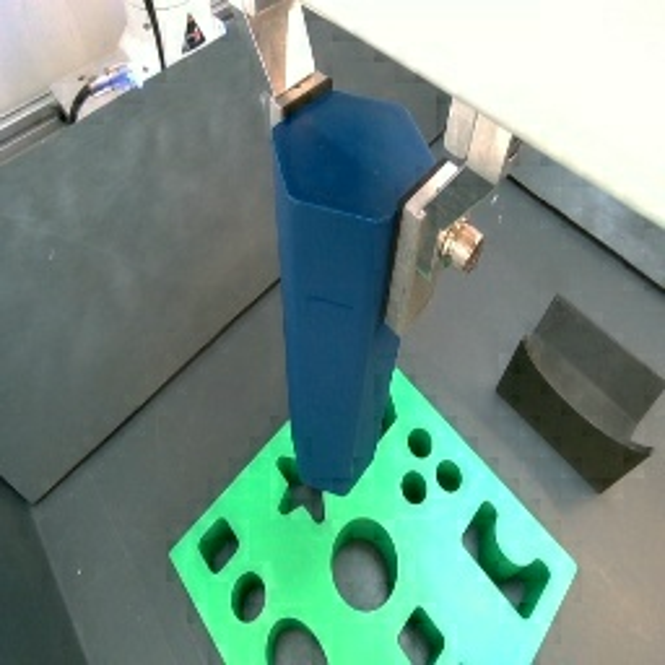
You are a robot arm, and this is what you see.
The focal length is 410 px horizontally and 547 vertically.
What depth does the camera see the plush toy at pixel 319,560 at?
I can't spot any plush toy.
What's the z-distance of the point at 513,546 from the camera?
Around 0.320 metres
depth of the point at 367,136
Around 0.133 metres
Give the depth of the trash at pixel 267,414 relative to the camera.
This photo doesn't show any trash.
